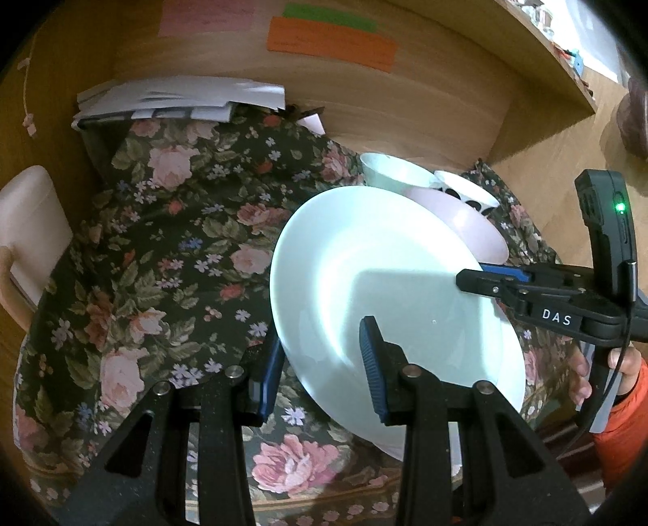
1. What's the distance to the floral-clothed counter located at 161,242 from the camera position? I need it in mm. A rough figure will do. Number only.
223
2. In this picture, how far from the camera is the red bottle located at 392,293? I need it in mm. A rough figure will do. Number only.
Not found
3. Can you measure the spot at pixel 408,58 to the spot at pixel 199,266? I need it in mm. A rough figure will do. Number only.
445
